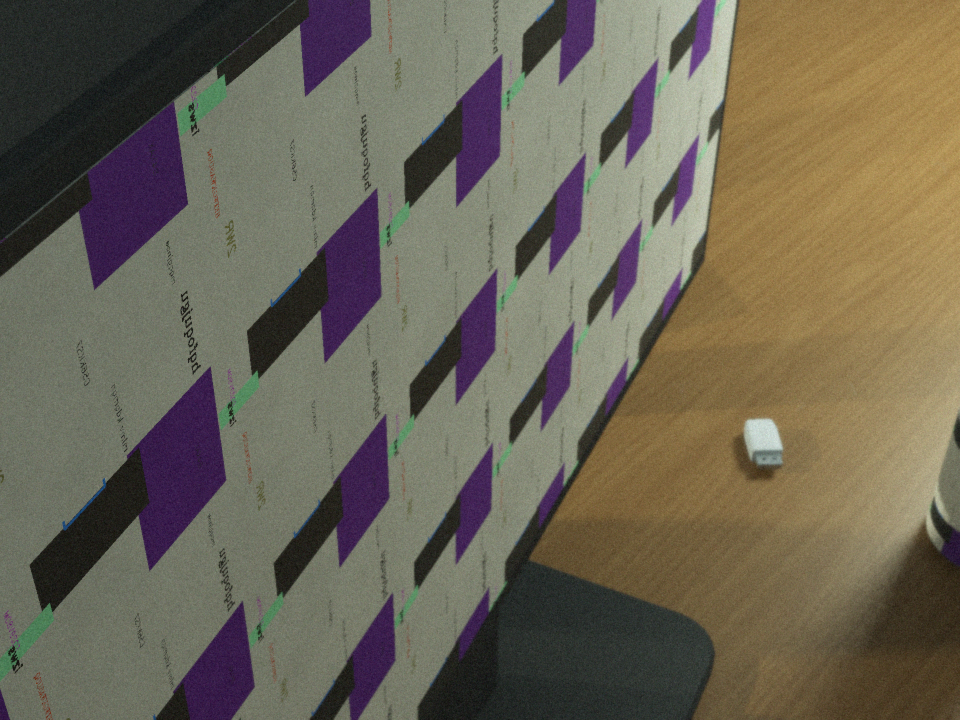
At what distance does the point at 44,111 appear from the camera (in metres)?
1.954

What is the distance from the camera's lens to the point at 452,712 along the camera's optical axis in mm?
658

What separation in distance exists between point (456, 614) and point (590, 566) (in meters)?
0.216

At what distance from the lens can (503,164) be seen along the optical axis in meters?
0.487

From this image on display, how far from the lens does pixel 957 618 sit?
0.766 metres

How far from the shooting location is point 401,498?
1.603 ft

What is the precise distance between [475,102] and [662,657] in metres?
0.372

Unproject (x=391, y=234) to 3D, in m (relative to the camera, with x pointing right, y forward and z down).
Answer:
(-0.025, 0.419, -0.035)

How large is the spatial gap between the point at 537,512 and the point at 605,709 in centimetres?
11.7

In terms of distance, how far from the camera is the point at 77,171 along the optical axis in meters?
0.277

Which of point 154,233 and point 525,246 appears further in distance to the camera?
point 525,246

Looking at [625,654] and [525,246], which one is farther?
[625,654]

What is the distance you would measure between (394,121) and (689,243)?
1.348ft

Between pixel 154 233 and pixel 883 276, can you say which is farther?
pixel 883 276

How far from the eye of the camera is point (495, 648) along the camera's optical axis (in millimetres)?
696

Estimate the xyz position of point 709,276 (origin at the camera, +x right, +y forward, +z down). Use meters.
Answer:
(0.152, 0.986, -0.055)

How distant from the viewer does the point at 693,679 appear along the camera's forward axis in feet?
2.368
